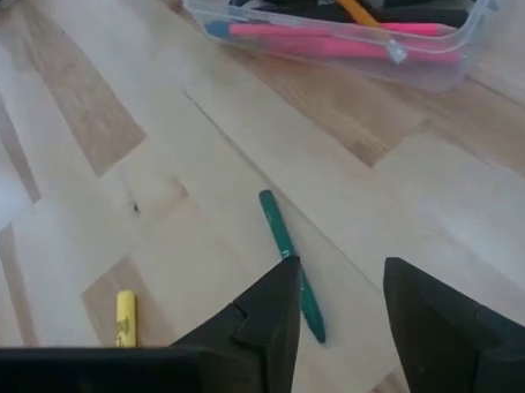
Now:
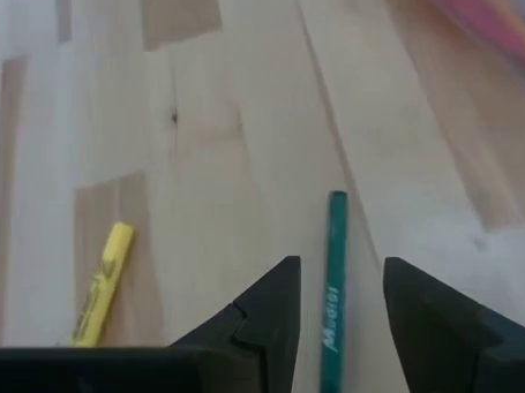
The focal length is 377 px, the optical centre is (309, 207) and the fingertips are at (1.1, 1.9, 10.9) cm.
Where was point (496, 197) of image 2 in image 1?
[367, 143]
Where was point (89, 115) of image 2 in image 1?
[73, 238]
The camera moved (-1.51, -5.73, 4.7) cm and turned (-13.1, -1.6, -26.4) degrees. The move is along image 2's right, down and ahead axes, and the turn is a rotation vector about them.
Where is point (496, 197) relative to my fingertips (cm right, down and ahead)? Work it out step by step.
Match in image 1: (367, 143)
Lens distortion: small
Without the rotation = (367, 143) rotated by (13.1, 1.6, 26.4) degrees = (425, 90)
Parallax in y = 90 - 197 = -107 px
Pixels from centre = 90 - 207 = -117 px
Depth = (focal length * move down - pixels from centre * move ahead) / parallax = (377 * (-5.73) - (-117) * 4.7) / (-107) = (-2160.21 - (-549.9)) / (-107) = -1610.31 / (-107) = 15.0 cm
Right of the camera = (x - centre x) * depth / focal length = (496 - 309) * 15.0 / 377 = 7.4 cm
Down from the camera = (y - centre y) * depth / focal length = (197 - 207) * 15.0 / 377 = -0.4 cm
From the fingertips = (right, down, depth) - fingertips = (7.4, -0.4, 15.0) - (1.1, 1.9, 10.9) = (6.3, -2.3, 4.1) cm
Would closing now pinch that exact spot? no
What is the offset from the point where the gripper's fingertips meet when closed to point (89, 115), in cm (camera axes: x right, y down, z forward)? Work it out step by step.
Match in image 1: (73, 238)
Lens distortion: small
Without the rotation = (73, 238) rotated by (13.1, 1.6, 26.4) degrees = (109, 45)
Parallax in y = 45 - 115 = -70 px
Pixels from centre = 45 - 207 = -162 px
Depth = (focal length * move down - pixels from centre * move ahead) / parallax = (377 * (-5.73) - (-162) * 4.7) / (-70) = (-2160.21 - (-761.4)) / (-70) = -1398.81 / (-70) = 20.0 cm
Right of the camera = (x - centre x) * depth / focal length = (89 - 309) * 20.0 / 377 = -11.7 cm
Down from the camera = (y - centre y) * depth / focal length = (115 - 207) * 20.0 / 377 = -4.9 cm
From the fingertips = (right, down, depth) - fingertips = (-11.7, -4.9, 20.0) - (1.1, 1.9, 10.9) = (-12.8, -6.8, 9.1) cm
Would closing now pinch that exact spot? no
